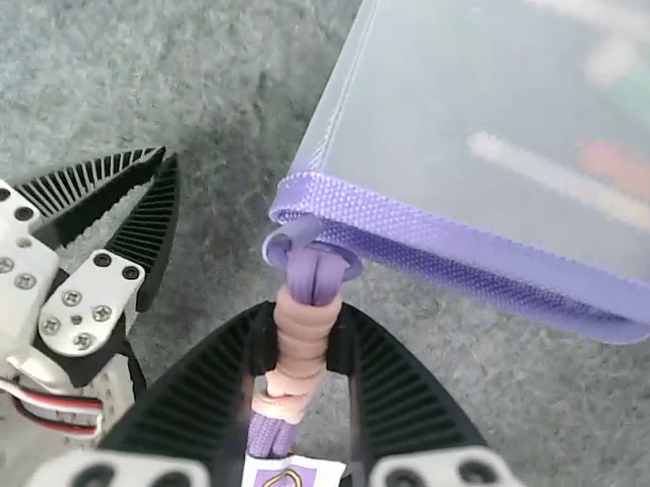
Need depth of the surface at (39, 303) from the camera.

13.8 cm.

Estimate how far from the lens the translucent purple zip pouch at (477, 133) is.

22.0 cm.

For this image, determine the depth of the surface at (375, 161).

22.3 cm.

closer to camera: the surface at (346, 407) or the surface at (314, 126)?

The surface at (314, 126).

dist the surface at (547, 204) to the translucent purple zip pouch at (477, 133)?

4.9 cm.

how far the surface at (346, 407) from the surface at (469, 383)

7.0 cm.

